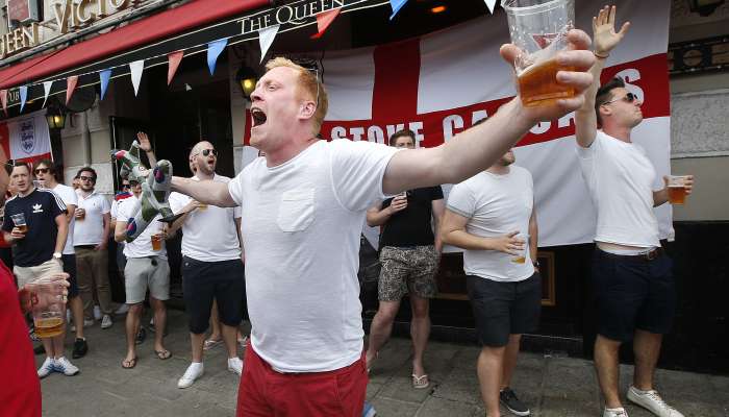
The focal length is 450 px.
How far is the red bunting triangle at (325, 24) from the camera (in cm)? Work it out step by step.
Endpoints: (337, 8), (313, 38)
Actual size: about 28.9 cm
Apparent size = sqrt((337 - 313)^2 + (38 - 8)^2) = 38 px
Distance from the camera = focal length * actual size / apparent size = 450 * 28.9 / 38 = 342.2 cm
